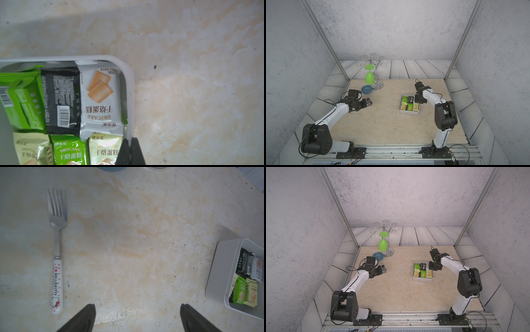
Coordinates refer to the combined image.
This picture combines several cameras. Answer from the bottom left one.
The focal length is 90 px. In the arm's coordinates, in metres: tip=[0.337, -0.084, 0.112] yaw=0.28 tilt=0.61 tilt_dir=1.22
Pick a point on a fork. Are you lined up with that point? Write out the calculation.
Fork: at (57, 252)
Where the gripper would land, going straight down: (114, 278)
Gap right in the picture ≈ -0.094 m
Gap up in the picture ≈ 0.049 m
Picture right, in the arm's axes = (cos(yaw), sin(yaw)) = (cos(0.28), sin(0.28)) = (0.961, 0.276)
Picture up, in the arm's axes = (-sin(yaw), cos(yaw)) = (-0.276, 0.961)
Move = gap right × picture right + gap up × picture up = -0.094 × (0.961, 0.276) + 0.049 × (-0.276, 0.961) = (-0.104, 0.021) m
Target = tip + move = (0.337, -0.084) + (-0.104, 0.021) = (0.233, -0.063) m
Length of the move = √((-0.104)² + 0.021²) = 0.106 m
Lined up (within 0.02 m)? 0.106 ≥ 0.02, so no
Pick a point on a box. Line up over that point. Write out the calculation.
Box: at (218, 270)
Where the gripper would land, going straight down: (114, 278)
Gap right in the picture ≈ 0.305 m
Gap up in the picture ≈ 0.001 m
Picture right, in the arm's axes = (cos(yaw), sin(yaw)) = (cos(0.28), sin(0.28)) = (0.961, 0.276)
Picture up, in the arm's axes = (-sin(yaw), cos(yaw)) = (-0.276, 0.961)
Move = gap right × picture right + gap up × picture up = 0.305 × (0.961, 0.276) + 0.001 × (-0.276, 0.961) = (0.293, 0.085) m
Target = tip + move = (0.337, -0.084) + (0.293, 0.085) = (0.630, 0.001) m
Length of the move = √(0.293² + 0.085²) = 0.305 m
Lined up before the move (within 0.02 m)? 0.305 ≥ 0.02, so no
